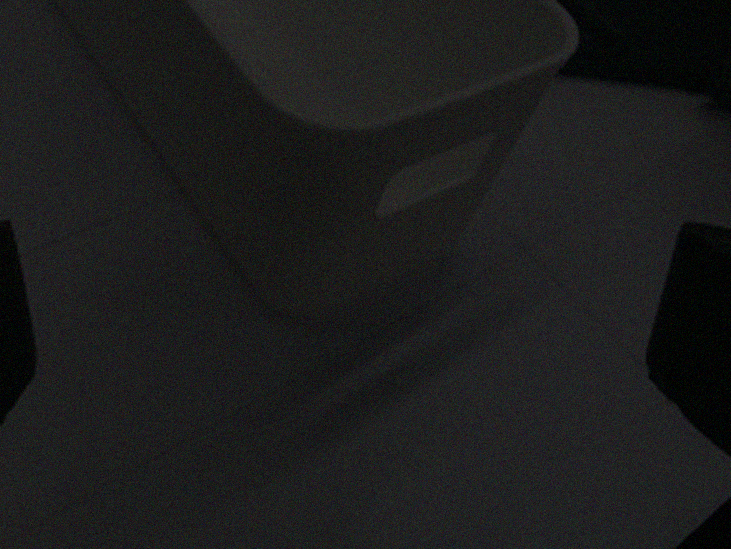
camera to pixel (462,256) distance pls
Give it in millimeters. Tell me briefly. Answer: Roughly 254 millimeters.
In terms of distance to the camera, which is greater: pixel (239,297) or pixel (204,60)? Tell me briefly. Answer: pixel (239,297)
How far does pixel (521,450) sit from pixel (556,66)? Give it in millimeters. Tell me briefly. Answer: Best guess: 117 millimeters.
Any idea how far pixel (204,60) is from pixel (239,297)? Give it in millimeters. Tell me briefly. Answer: approx 86 millimeters
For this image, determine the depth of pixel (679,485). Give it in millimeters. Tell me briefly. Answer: Approximately 213 millimeters.
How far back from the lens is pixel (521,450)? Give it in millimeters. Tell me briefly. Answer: I'd say 210 millimeters.
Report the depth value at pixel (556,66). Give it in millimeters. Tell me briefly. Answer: Close to 176 millimeters.
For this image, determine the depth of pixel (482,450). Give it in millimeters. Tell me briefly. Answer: It's 207 millimeters away.
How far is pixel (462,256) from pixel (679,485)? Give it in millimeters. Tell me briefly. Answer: Approximately 107 millimeters.
